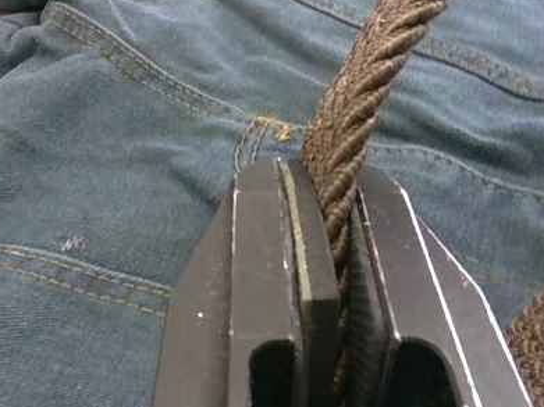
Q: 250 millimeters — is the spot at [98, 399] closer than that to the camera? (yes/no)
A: Yes
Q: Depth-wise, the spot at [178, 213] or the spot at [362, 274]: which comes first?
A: The spot at [362, 274]
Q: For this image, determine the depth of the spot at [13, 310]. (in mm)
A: 161 millimeters
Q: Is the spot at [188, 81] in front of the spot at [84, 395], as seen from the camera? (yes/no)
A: No
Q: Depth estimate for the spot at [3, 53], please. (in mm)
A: 244 millimeters
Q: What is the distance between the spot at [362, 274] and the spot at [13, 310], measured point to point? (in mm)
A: 132 millimeters
